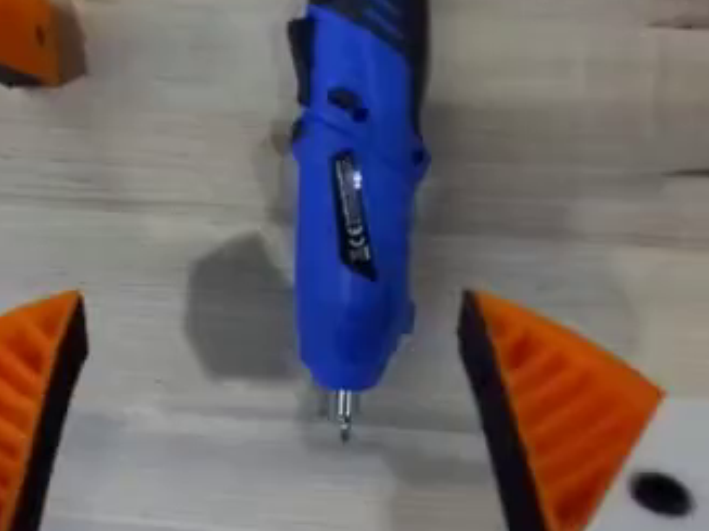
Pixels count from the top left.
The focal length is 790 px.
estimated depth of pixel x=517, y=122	0.350 meters
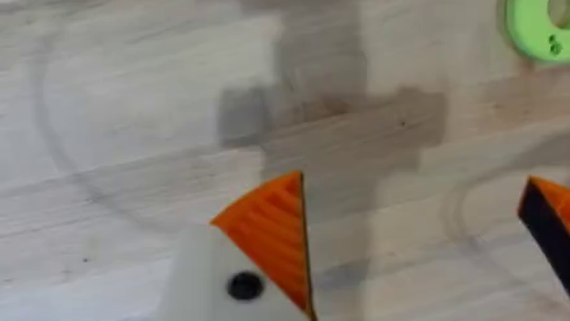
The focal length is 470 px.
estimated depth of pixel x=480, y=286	0.447 meters
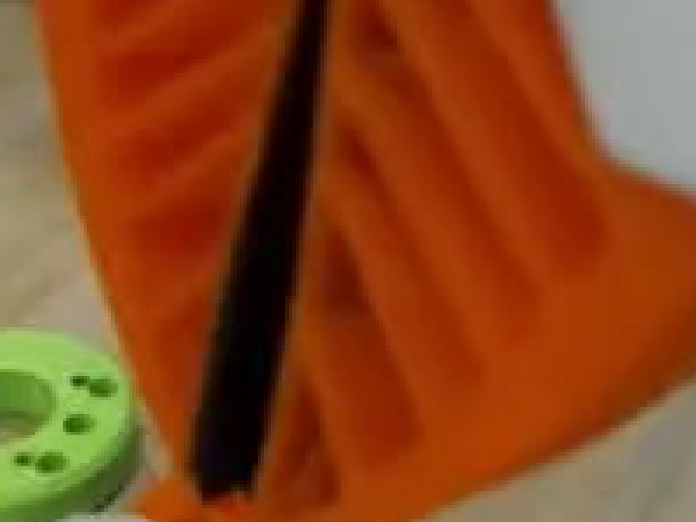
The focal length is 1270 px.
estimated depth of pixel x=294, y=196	0.128 meters
